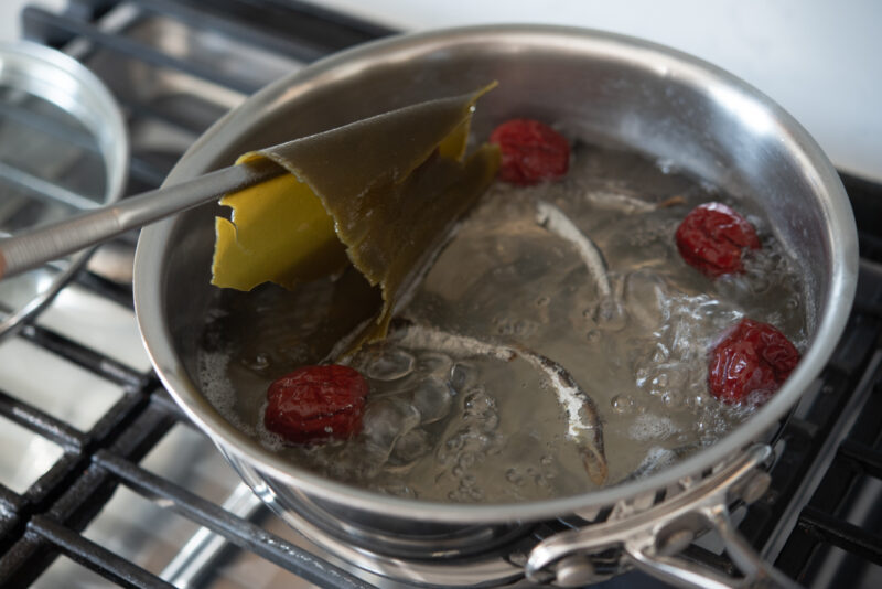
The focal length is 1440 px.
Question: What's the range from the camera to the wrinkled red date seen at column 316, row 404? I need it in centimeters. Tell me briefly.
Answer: The wrinkled red date seen at column 316, row 404 sits 39.6 centimeters from the camera.

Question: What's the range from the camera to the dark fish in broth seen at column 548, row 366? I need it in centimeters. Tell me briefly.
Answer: The dark fish in broth seen at column 548, row 366 sits 41.8 centimeters from the camera.

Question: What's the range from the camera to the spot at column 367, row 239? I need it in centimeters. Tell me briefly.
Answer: The spot at column 367, row 239 sits 41.8 centimeters from the camera.

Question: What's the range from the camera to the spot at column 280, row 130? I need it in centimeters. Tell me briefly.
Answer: The spot at column 280, row 130 sits 44.9 centimeters from the camera.

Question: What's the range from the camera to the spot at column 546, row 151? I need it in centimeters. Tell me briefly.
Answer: The spot at column 546, row 151 sits 47.8 centimeters from the camera.

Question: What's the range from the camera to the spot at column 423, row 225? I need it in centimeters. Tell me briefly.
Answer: The spot at column 423, row 225 sits 44.9 centimeters from the camera.

